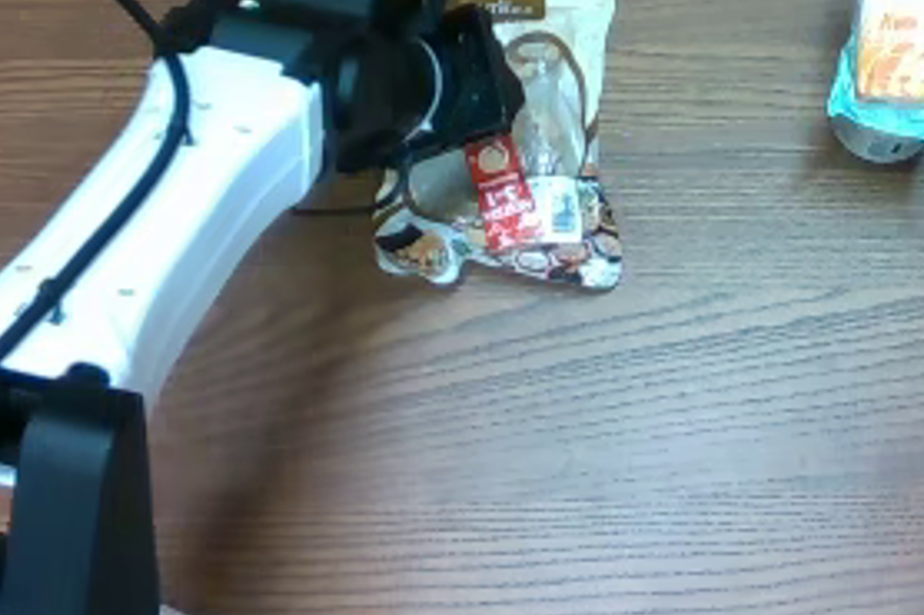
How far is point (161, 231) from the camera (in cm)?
50.2
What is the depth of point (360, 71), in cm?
61.8
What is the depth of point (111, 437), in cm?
42.4
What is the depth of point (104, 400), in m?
0.434
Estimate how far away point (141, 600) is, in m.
0.471
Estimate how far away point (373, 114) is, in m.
0.653
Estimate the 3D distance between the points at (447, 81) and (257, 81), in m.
0.195
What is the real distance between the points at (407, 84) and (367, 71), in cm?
9.8
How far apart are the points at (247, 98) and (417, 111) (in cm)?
18.0
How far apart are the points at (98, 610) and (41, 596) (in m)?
0.017
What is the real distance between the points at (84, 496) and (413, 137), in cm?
35.7
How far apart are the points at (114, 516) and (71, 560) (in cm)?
1.6
